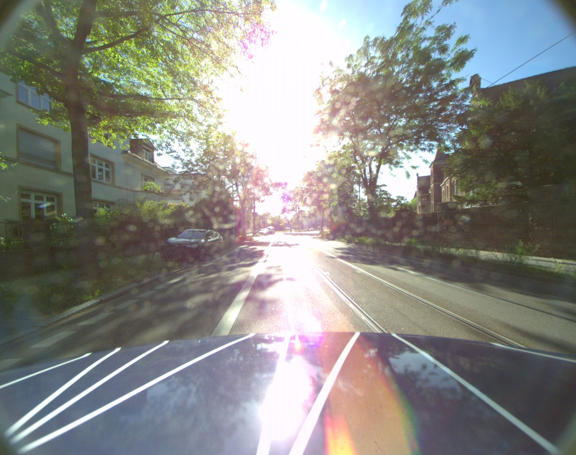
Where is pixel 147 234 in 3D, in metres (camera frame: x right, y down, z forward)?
(-8.96, 0.48, 13.06)

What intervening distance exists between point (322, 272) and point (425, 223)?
1108 cm

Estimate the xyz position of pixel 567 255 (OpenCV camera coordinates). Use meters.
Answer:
(10.10, 1.00, 7.31)

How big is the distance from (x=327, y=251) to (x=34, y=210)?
1700 cm

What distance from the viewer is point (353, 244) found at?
738 inches

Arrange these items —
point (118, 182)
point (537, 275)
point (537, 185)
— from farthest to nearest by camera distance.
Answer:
point (118, 182) > point (537, 185) > point (537, 275)

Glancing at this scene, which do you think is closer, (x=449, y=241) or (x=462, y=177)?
(x=449, y=241)

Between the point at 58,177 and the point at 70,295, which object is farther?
the point at 58,177

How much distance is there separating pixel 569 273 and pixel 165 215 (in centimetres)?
2250

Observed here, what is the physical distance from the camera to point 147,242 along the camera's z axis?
12.5 m

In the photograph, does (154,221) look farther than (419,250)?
Yes

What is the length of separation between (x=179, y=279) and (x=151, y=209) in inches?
534

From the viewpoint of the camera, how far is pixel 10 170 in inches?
403

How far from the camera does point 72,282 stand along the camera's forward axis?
557 cm

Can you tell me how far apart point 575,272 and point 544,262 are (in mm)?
1791

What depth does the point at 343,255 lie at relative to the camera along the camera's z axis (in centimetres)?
1187

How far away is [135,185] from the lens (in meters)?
19.0

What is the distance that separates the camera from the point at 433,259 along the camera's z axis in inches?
359

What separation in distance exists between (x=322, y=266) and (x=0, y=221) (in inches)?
603

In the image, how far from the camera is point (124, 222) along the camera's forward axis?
10935 millimetres

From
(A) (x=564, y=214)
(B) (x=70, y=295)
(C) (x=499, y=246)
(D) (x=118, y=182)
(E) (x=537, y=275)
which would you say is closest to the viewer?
(B) (x=70, y=295)

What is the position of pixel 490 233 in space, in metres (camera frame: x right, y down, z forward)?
(9.99, 0.33, 10.01)

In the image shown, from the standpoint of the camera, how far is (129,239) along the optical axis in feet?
39.9
